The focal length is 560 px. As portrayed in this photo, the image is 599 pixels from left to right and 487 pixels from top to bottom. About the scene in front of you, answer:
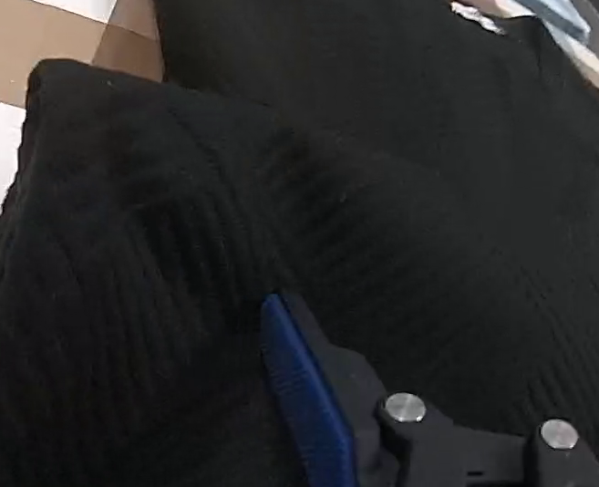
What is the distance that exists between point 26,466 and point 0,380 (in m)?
0.017

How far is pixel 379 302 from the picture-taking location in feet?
0.503

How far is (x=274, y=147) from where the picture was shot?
0.483 ft

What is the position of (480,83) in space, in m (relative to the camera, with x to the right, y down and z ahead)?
(0.134, -0.104, 0.376)

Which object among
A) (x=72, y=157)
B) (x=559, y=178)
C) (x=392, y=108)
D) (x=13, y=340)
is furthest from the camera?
(x=559, y=178)

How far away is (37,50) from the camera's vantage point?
0.198 m

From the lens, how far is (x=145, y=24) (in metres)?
0.238

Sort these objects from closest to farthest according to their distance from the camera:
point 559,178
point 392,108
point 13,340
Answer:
point 13,340
point 392,108
point 559,178

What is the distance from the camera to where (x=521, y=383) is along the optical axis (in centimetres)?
17.5

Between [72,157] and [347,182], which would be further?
[347,182]

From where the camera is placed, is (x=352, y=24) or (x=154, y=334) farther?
(x=352, y=24)

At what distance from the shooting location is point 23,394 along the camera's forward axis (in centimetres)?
9.2

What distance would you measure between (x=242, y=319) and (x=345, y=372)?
1.44 inches

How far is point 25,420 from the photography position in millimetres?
91

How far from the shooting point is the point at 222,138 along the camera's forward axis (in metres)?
0.139

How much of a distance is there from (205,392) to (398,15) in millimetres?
326

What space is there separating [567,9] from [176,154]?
56.46 inches

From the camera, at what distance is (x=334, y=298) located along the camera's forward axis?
0.148m

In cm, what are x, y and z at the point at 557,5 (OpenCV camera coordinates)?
(67.2, -51.9, 119.9)

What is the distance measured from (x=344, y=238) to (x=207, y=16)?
146 millimetres

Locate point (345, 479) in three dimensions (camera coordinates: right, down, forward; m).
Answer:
(0.009, 0.034, 0.078)

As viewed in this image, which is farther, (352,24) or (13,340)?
(352,24)

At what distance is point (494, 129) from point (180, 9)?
21.5cm
